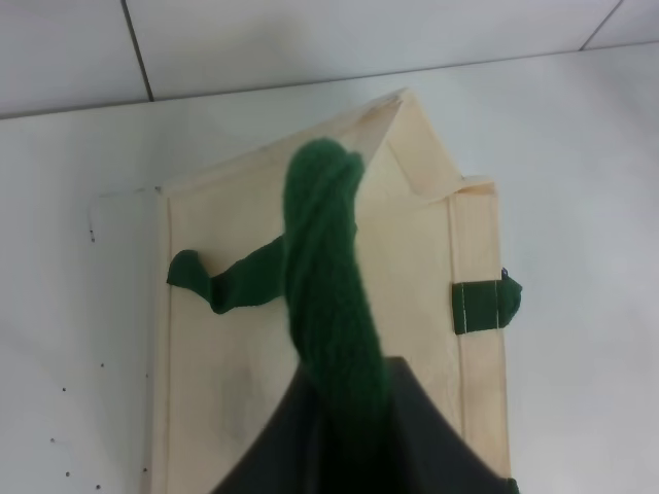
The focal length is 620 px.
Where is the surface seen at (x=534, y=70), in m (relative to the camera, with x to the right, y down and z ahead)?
(0.187, -0.169, 0.590)

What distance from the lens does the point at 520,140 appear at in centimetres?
57.0

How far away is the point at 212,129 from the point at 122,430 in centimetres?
24.9

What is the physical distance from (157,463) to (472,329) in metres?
0.257

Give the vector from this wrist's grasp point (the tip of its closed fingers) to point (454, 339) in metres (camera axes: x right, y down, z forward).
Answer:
(0.090, 0.039, 0.365)

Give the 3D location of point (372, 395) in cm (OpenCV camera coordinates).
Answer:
(0.6, 2.3, 9.9)

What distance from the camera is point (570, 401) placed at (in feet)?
1.702

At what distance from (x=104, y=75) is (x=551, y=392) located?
17.10 inches

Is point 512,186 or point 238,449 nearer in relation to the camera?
point 238,449

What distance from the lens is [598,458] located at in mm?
511

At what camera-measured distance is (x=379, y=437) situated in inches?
3.94

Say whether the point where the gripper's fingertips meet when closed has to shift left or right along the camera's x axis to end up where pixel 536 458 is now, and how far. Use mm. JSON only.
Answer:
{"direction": "right", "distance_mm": 158}

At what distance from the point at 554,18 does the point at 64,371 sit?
48.8 centimetres

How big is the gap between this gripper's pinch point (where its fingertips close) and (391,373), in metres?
0.017

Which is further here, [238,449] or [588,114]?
[588,114]

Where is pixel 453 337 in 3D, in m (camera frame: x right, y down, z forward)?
(0.092, 0.067, 0.488)

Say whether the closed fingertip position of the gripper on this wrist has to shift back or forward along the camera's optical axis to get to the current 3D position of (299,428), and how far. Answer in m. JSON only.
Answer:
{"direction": "back", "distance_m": 0.031}

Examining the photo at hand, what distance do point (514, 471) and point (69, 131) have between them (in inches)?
17.65

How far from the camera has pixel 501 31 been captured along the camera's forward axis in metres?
0.539

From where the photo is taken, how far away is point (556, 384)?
520 mm

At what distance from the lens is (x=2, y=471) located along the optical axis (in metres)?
0.445

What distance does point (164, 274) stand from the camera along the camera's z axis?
1.591ft

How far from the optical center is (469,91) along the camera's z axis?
57.4 centimetres

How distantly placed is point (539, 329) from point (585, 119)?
0.674ft
